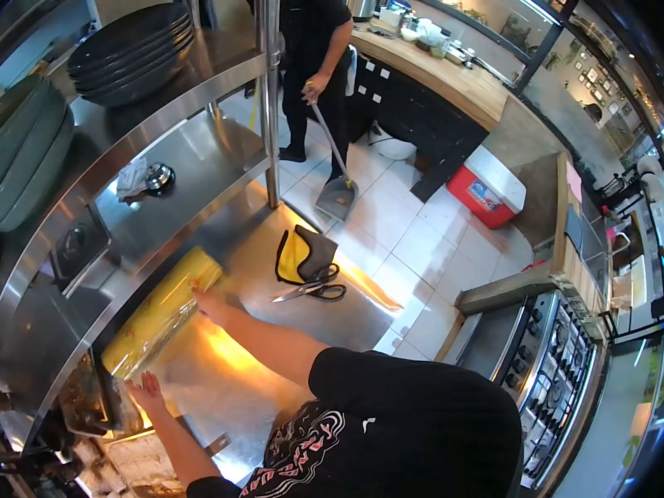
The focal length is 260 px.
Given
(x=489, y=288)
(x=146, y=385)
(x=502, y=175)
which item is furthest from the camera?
(x=502, y=175)

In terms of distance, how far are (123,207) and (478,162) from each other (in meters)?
2.024

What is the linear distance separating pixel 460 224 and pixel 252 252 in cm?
164.6

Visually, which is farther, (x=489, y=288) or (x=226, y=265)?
(x=489, y=288)

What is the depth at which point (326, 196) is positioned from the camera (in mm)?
1620

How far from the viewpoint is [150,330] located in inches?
20.06

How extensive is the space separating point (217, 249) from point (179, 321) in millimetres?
251

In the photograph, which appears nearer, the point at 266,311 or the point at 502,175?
the point at 266,311

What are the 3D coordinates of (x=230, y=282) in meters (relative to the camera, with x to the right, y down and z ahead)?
(-0.289, 0.096, 0.688)

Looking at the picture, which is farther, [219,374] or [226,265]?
[226,265]

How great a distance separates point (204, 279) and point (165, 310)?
5.47 inches

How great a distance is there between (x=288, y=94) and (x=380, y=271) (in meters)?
1.210

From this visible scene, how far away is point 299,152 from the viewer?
5.377ft

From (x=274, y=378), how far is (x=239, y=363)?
102 millimetres

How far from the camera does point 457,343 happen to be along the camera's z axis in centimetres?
134.3

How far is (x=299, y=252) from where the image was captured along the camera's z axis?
2.390ft

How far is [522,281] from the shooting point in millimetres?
1060

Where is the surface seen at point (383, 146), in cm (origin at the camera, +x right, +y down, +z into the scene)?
(41.6, -81.0, 189.6)

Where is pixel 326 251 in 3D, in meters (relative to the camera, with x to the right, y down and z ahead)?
(-0.015, 0.008, 0.742)

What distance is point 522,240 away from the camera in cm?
185.5

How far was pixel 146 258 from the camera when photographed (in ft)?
1.437

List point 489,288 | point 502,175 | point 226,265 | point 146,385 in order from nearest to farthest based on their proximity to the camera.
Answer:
point 146,385 < point 226,265 < point 489,288 < point 502,175

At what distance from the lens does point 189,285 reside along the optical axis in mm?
569
